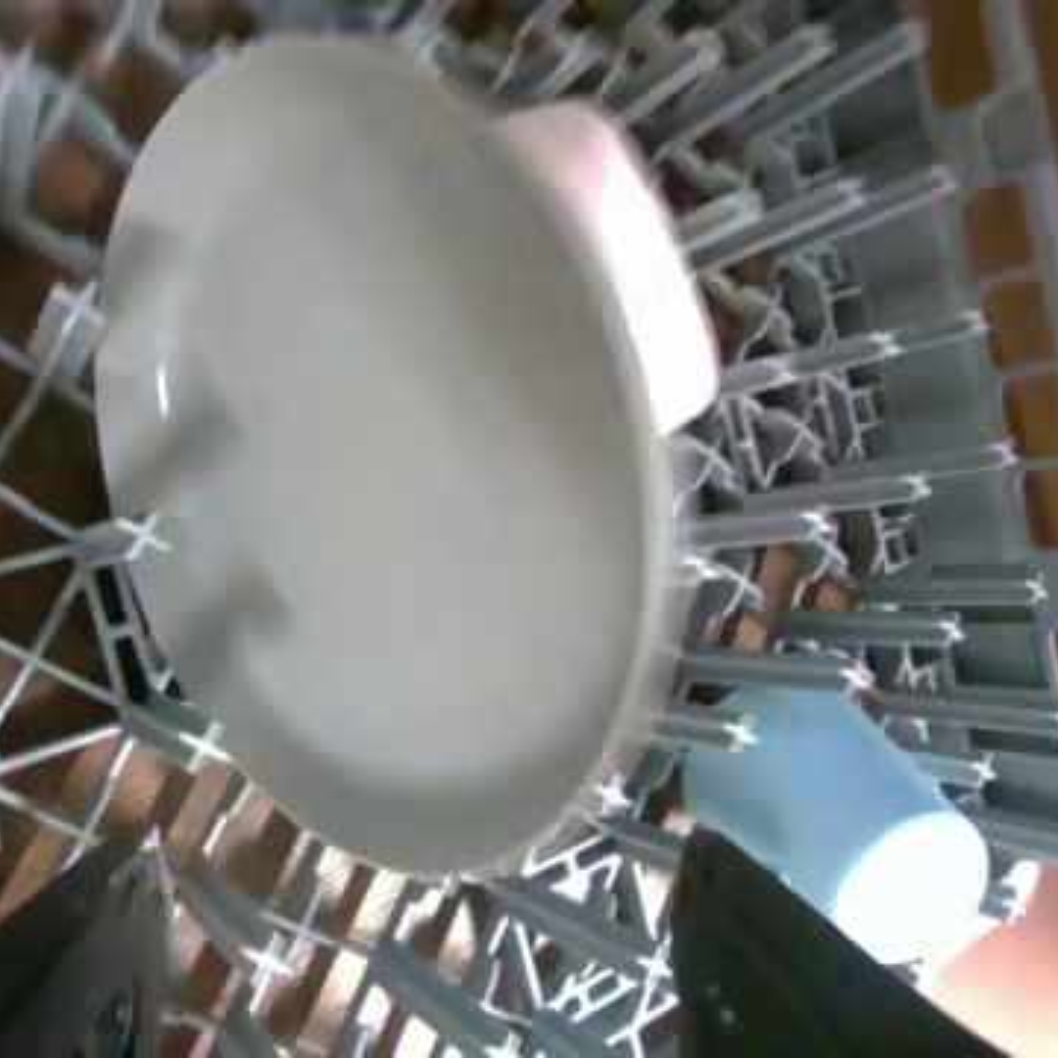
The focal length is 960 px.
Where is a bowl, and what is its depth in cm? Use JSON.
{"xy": [633, 239], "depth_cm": 24.9}
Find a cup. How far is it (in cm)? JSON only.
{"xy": [841, 839], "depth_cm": 30.5}
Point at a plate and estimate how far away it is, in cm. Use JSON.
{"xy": [389, 442], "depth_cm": 22.9}
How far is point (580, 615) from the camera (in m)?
0.195
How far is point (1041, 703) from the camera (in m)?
0.413
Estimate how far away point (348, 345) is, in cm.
23.1
